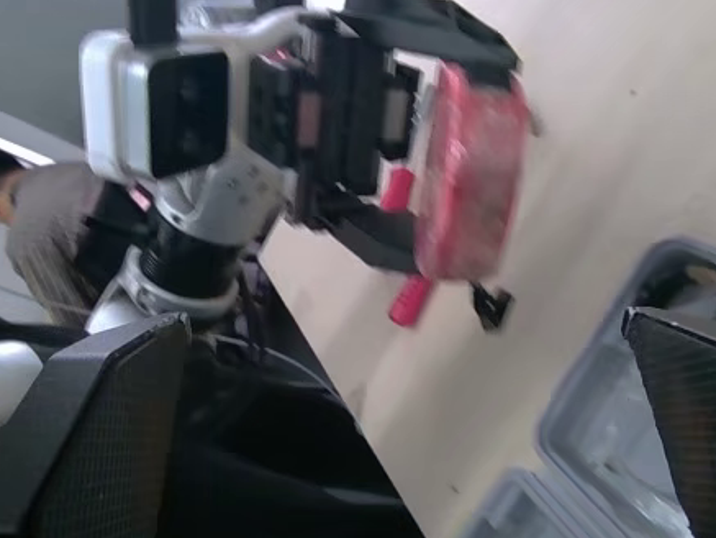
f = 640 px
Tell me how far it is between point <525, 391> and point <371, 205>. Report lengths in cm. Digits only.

15.9

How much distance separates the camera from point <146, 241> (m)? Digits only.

0.367

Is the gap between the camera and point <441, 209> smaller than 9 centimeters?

No.

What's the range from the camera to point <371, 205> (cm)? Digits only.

25.4

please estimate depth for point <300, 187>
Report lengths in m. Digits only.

0.247

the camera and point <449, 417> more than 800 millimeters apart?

No.

